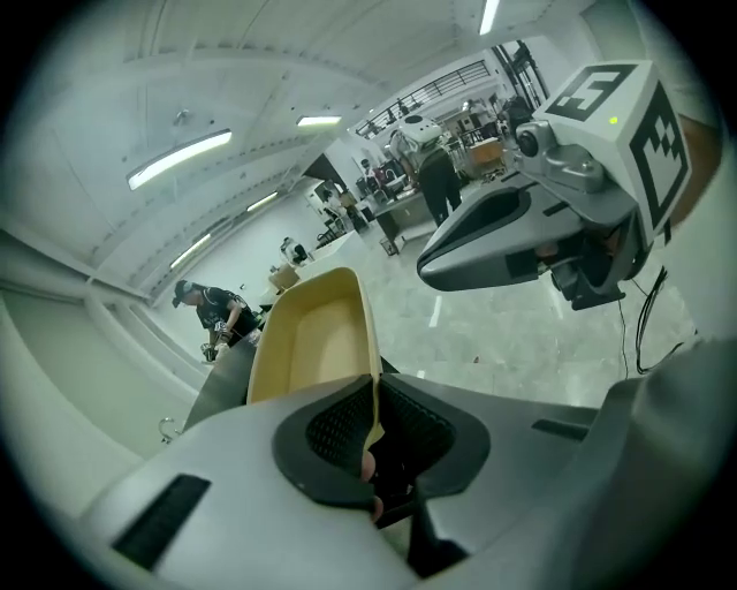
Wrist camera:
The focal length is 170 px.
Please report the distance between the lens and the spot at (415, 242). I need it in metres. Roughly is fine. 2.63 m
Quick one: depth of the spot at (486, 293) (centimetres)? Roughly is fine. 126 cm
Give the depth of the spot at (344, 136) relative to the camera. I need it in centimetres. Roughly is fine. 346 cm
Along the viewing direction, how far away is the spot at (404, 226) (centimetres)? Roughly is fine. 262 cm
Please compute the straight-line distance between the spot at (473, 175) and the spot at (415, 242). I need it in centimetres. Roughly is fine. 221 cm
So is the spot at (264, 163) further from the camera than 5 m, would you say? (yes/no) no
